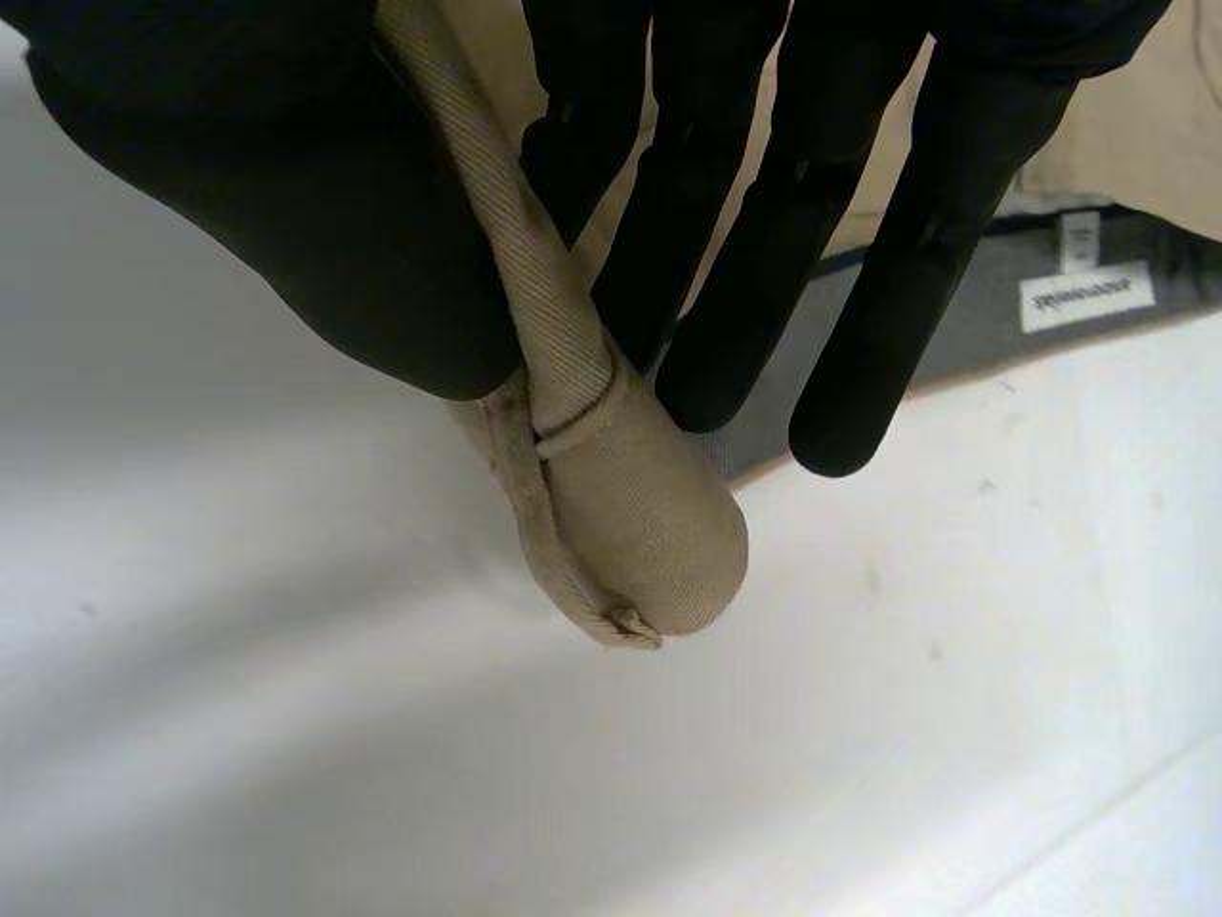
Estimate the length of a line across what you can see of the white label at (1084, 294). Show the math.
Physical span ≈ 1.7 cm
Edge pixels: (1081, 272), (1089, 319)
Apparent span = √((1089 - 1081)² + (319 - 272)²) = 48 px
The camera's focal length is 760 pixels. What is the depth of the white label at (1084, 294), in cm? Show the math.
Distance = focal length × physical span / apparent span = 760 × 1.7 / 48 = 26.9 cm
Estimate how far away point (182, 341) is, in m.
0.147
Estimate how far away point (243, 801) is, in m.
0.155
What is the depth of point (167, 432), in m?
0.147
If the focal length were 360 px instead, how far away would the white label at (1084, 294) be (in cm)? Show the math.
Distance = focal length × physical span / apparent span = 360 × 1.7 / 48 = 12.8 cm
